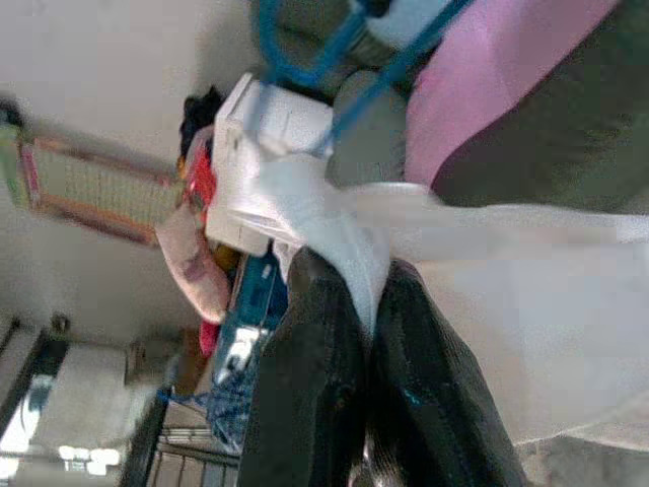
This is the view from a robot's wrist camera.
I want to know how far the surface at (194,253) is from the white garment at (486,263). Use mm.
1251

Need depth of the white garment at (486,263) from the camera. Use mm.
117

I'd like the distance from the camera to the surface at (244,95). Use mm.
1020

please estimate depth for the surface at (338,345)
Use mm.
61

